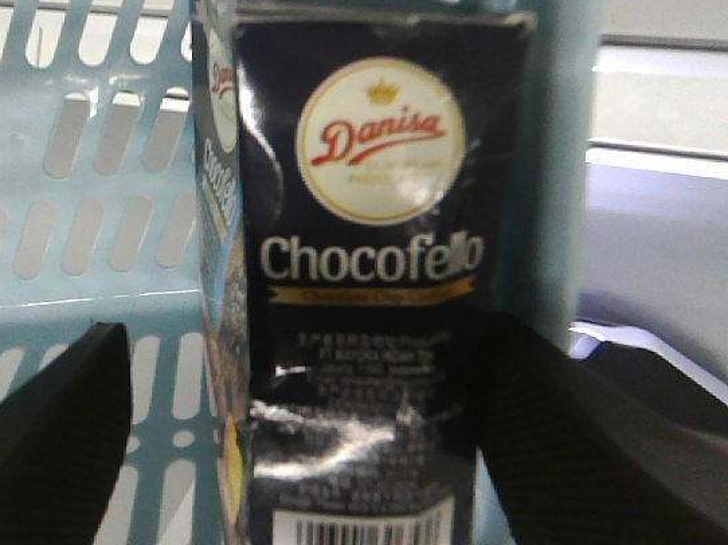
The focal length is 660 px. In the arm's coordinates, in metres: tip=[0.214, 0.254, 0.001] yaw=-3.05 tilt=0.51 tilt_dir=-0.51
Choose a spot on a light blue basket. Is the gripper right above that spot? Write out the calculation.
Light blue basket: at (31, 192)
Spot straight below the gripper: (300, 366)
Error right in the picture: about -0.148 m
Error up in the picture: about 0.020 m
Picture right, in the arm's axes = (cos(yaw), sin(yaw)) = (cos(-3.05), sin(-3.05)) = (-0.996, -0.091)
Picture up, in the arm's axes = (-sin(yaw), cos(yaw)) = (0.091, -0.996)
Move = error right * picture right + error up * picture up = -0.148 * (-0.996, -0.091) + 0.020 * (0.091, -0.996) = (0.149, -0.006) m
New position = tip + move = (0.214, 0.254) + (0.149, -0.006) = (0.363, 0.248) m
Distance to move = sqrt(0.149^2 + (-0.006)^2) = 0.149 m
Lined up (within 0.02 m)? 0.149 >= 0.02, so no
